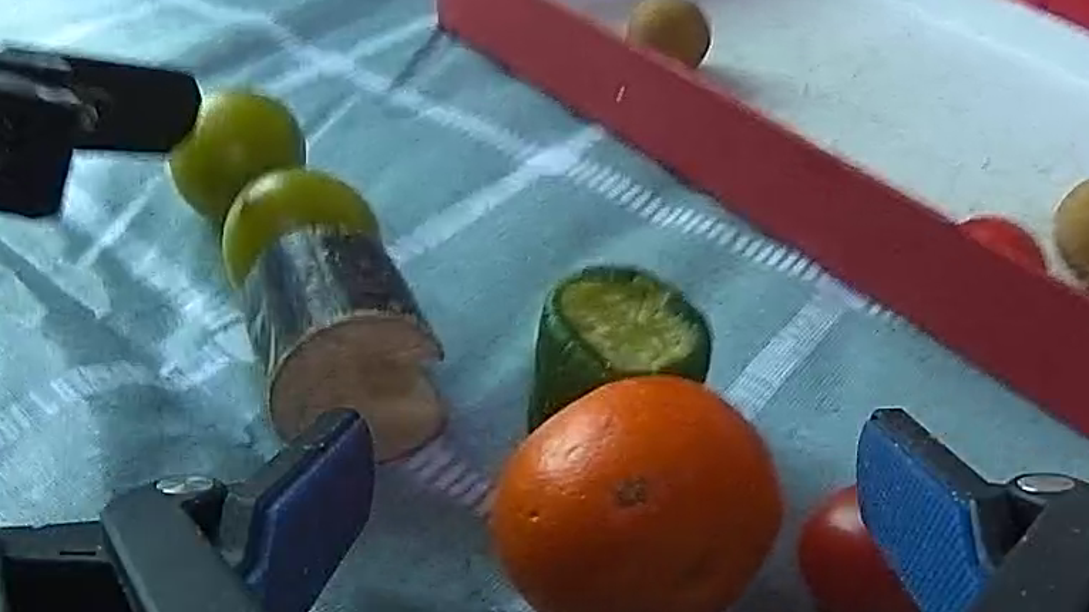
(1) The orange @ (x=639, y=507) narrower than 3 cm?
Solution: no
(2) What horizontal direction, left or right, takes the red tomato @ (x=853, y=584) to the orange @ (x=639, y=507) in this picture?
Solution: left
